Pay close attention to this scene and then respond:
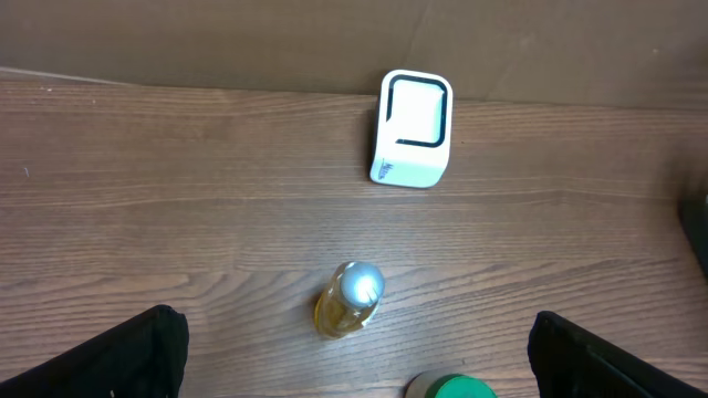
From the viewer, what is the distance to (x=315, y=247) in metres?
0.424

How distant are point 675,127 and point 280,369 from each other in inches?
28.43

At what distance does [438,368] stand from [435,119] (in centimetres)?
28.3

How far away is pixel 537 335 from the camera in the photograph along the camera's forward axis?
0.093 metres

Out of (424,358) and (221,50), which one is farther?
(221,50)

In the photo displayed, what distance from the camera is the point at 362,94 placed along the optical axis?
52.6cm

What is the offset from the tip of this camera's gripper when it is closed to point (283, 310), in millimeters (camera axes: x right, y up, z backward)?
(-77, -86, -294)

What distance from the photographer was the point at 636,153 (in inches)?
22.16

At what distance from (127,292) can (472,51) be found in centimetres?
49.8

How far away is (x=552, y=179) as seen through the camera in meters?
0.517

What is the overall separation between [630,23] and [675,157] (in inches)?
10.33

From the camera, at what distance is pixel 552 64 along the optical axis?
0.500 metres

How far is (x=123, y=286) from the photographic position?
37.4 centimetres

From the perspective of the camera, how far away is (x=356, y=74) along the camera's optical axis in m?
0.498

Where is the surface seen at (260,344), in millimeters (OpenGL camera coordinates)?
(-99, -151, -372)

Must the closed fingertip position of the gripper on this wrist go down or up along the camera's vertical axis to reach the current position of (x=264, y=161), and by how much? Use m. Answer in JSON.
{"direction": "up", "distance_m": 0.082}

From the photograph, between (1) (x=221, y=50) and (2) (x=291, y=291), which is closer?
(2) (x=291, y=291)

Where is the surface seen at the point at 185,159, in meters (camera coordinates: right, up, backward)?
(-0.210, 0.049, -0.443)

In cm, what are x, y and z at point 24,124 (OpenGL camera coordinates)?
(-39.9, 9.1, -43.0)

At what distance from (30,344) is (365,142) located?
0.420 meters

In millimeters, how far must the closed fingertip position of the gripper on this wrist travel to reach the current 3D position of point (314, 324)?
312

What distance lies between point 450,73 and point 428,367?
38.2 cm

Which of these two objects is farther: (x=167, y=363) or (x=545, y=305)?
(x=545, y=305)

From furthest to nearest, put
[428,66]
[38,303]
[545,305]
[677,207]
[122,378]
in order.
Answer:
[677,207] > [428,66] > [545,305] > [38,303] > [122,378]

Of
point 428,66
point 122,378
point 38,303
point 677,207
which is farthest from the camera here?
point 677,207

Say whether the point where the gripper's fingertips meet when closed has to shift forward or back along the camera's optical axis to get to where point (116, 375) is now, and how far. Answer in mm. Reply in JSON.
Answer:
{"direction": "back", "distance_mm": 24}

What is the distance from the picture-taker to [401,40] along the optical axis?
1.470 feet
